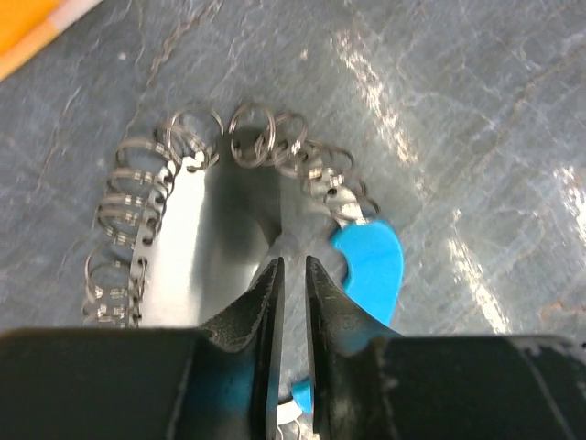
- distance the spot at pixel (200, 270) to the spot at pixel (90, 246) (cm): 4.5
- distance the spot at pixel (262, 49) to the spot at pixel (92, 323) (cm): 13.8
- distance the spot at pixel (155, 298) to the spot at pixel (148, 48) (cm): 10.2
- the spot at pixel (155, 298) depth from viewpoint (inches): 6.3
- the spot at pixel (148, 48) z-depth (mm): 121
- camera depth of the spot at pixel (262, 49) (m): 0.126
